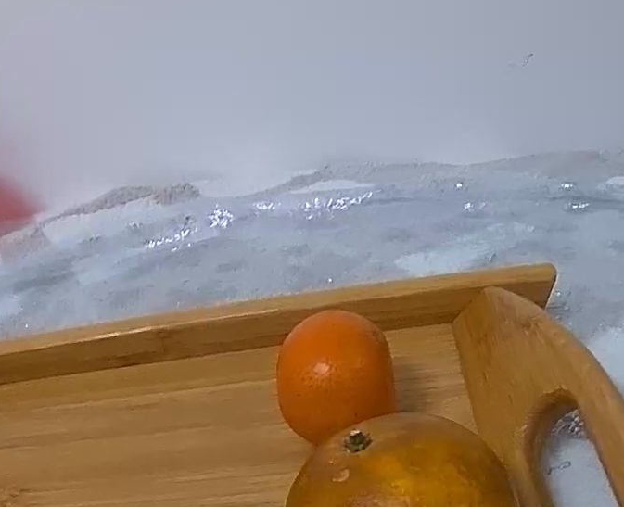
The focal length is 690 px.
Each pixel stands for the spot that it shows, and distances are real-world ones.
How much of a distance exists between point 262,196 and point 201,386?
0.765 feet

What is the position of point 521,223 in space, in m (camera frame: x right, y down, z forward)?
(0.115, -0.018, 0.372)

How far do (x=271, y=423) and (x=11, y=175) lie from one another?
49.2 centimetres

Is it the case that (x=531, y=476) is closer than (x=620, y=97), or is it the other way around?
(x=531, y=476)

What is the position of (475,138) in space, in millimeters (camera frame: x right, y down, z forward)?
(135, -100, 570)

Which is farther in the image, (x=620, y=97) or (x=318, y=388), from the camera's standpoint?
(x=620, y=97)

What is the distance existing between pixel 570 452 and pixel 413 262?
16.7cm

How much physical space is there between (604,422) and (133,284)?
0.920 feet

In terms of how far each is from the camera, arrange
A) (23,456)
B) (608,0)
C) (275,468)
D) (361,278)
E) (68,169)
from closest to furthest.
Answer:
(275,468)
(23,456)
(361,278)
(608,0)
(68,169)

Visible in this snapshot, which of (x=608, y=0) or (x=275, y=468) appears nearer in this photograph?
(x=275, y=468)

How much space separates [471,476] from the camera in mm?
116

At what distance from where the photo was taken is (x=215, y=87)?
569mm

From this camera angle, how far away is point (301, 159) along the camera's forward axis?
0.592m

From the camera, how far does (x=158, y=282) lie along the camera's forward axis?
0.376m

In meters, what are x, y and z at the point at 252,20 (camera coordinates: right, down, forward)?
(-0.052, -0.191, 0.544)

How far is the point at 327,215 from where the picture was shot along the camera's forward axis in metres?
0.423

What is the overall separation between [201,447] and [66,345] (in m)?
0.089

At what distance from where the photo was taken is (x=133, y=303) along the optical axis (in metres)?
0.356

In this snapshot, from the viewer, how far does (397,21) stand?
0.535 metres

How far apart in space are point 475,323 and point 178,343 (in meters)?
0.117

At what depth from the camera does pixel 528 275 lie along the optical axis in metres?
0.258

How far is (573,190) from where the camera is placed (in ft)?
1.349

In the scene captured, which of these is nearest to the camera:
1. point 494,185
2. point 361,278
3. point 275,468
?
point 275,468
